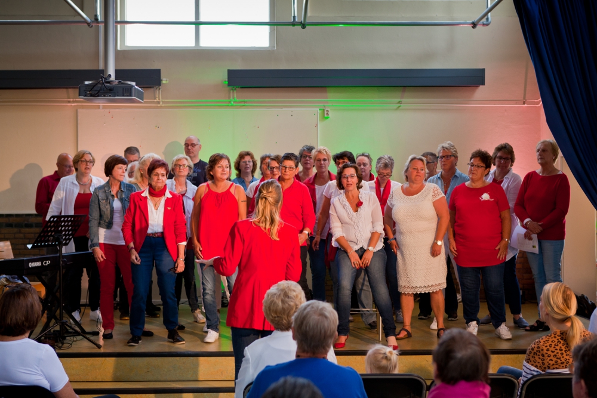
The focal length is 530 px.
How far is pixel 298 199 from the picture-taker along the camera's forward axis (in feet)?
15.0

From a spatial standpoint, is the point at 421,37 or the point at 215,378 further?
the point at 421,37

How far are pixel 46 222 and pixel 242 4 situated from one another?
3952 millimetres

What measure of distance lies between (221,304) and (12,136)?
3.39 metres

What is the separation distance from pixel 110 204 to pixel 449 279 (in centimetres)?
322

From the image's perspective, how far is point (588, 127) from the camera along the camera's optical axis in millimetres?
3158

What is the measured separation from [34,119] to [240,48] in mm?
2717

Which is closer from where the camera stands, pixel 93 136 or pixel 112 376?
pixel 112 376

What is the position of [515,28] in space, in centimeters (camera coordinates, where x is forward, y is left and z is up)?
(673, -274, 215)

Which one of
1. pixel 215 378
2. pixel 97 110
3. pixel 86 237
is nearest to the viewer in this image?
pixel 215 378

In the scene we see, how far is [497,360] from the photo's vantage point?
13.7ft

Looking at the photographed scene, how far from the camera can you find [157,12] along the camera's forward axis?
682 centimetres

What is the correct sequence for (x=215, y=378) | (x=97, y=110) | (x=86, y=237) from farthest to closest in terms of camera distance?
(x=97, y=110)
(x=86, y=237)
(x=215, y=378)

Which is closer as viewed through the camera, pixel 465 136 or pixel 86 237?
pixel 86 237

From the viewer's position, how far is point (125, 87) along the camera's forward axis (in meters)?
4.82

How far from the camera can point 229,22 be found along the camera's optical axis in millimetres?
5762

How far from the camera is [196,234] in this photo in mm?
4547

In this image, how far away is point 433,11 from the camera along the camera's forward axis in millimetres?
6695

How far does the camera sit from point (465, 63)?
264 inches

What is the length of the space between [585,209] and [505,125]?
1.41 m

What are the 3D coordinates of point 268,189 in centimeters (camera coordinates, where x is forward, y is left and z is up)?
(324, 18, 6)

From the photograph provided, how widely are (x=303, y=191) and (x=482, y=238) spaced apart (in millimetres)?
1547

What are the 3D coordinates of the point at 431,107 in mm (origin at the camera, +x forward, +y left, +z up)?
(6730, -1676, 1152)
